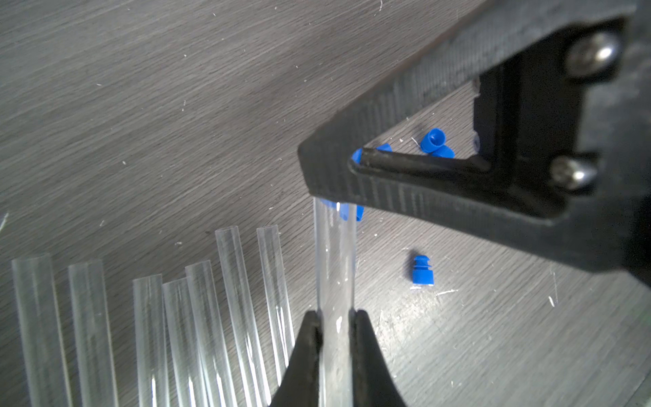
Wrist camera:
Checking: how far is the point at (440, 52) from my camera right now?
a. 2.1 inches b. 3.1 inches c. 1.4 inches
a
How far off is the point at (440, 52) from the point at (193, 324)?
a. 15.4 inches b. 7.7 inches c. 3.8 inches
b
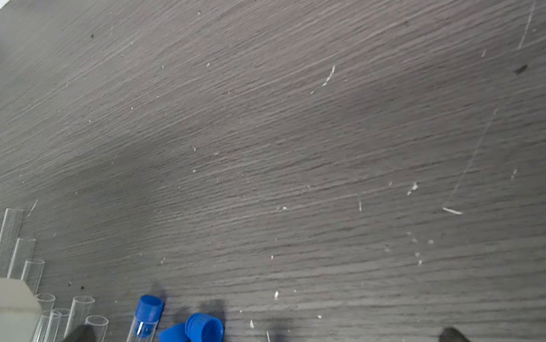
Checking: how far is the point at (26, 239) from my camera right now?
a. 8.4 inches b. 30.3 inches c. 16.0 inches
c
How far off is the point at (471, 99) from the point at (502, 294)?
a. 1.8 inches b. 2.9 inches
b
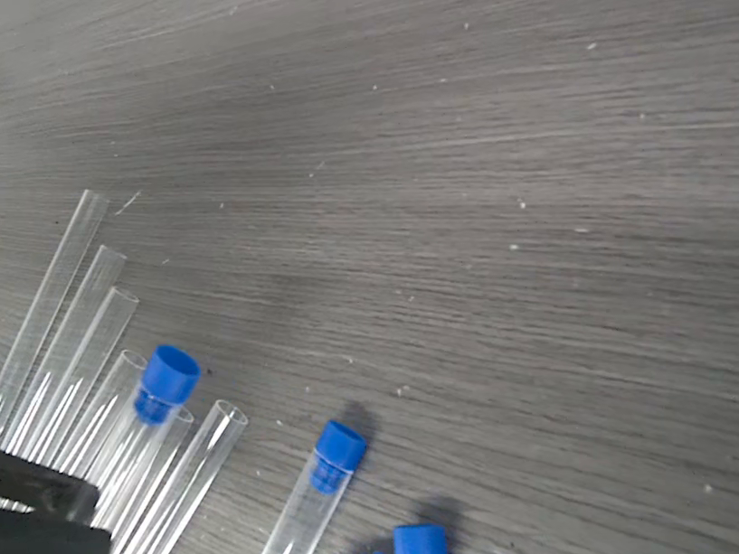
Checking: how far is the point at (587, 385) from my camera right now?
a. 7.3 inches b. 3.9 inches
a
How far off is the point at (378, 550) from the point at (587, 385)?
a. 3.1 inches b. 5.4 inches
a
